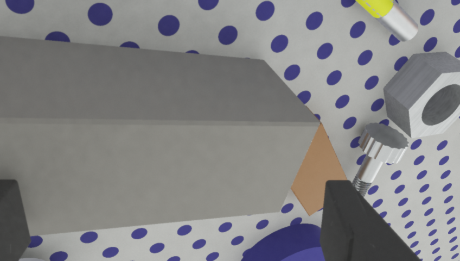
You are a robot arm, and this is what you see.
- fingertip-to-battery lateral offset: right 8cm
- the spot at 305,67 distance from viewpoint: 20cm
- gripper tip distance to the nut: 15cm
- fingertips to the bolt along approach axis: 10cm
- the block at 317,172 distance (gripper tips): 12cm
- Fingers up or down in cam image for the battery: up
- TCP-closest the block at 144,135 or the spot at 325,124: the block at 144,135
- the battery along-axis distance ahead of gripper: 9cm
